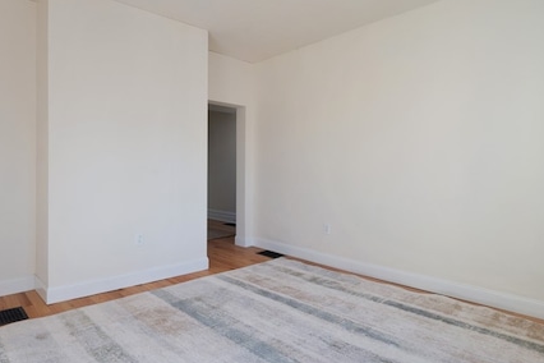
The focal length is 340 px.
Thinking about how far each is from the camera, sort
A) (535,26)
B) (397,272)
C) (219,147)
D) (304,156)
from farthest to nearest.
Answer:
(219,147), (304,156), (397,272), (535,26)

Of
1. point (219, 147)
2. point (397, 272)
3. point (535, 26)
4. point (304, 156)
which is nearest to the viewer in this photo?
point (535, 26)

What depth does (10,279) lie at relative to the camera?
109 inches

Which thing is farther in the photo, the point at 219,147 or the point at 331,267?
the point at 219,147

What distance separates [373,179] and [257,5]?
2.21 m

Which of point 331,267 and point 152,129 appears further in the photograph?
point 331,267

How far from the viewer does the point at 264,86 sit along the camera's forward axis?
4.95 meters

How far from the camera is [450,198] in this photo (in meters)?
3.46

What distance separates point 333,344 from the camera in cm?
236

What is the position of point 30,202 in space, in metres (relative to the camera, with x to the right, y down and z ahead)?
(-2.30, 0.20, 2.88)

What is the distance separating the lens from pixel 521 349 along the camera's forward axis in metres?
2.52

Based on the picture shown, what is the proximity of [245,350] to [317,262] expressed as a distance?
7.62 feet

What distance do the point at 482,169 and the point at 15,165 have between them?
4202 mm

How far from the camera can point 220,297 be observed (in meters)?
3.01

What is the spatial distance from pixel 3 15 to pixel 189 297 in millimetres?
3054

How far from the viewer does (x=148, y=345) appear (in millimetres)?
2130

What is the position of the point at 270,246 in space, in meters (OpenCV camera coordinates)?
(-0.07, 0.92, 4.93)

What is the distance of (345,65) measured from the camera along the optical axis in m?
4.09

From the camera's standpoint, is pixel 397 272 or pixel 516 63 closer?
pixel 516 63

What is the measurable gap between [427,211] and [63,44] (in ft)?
12.3

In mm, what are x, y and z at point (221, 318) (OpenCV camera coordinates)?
(-408, 1053, 2598)

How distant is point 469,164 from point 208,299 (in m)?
2.63

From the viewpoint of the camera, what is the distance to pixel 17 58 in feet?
8.97
